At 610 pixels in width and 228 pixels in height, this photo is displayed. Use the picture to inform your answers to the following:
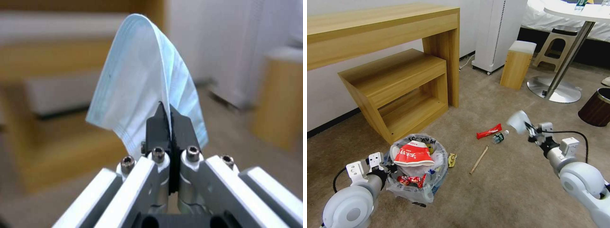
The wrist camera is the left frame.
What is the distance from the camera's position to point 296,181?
0.804m

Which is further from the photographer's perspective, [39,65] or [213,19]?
[213,19]

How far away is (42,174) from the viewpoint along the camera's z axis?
0.674 m

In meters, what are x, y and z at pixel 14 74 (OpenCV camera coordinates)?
(-0.489, -0.105, 0.545)

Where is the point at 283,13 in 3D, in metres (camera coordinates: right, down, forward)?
(0.904, -0.515, 1.041)

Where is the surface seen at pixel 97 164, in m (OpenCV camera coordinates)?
(-0.277, 0.193, 0.787)

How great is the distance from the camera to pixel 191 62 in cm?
166.8

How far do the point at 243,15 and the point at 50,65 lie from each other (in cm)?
136.2

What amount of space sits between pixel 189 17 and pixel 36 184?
1.544 metres

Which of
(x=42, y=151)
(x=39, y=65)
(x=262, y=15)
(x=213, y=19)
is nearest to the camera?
(x=39, y=65)

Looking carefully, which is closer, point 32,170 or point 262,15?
point 32,170

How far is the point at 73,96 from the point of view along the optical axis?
4.105 ft

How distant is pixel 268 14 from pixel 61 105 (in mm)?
1608

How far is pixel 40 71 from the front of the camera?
0.571 metres

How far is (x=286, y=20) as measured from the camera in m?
1.065

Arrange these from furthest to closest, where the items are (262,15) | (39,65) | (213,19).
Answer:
1. (213,19)
2. (262,15)
3. (39,65)

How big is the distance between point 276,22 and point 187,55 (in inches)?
29.63

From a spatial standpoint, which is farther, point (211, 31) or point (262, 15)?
point (211, 31)

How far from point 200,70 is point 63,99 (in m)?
1.392

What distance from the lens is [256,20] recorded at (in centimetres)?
112.3

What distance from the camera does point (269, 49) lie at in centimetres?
110.5

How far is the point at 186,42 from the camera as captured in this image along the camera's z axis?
1579mm

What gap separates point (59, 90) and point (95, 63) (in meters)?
0.741
